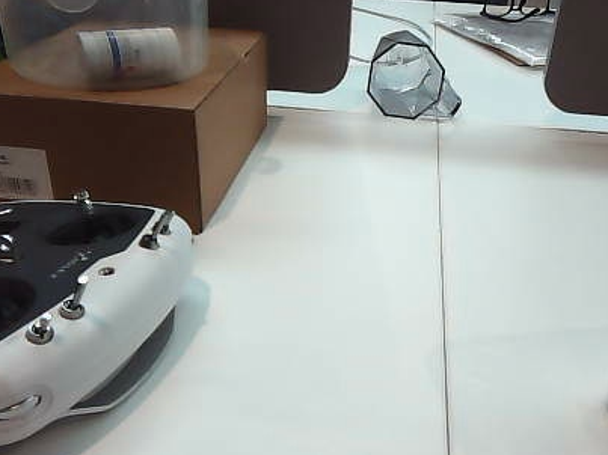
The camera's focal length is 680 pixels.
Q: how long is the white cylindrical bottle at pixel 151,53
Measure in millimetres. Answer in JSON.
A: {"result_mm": 66}
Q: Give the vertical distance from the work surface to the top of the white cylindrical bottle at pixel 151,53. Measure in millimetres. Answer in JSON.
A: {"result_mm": 122}
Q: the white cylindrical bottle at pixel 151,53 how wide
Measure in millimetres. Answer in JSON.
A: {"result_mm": 32}
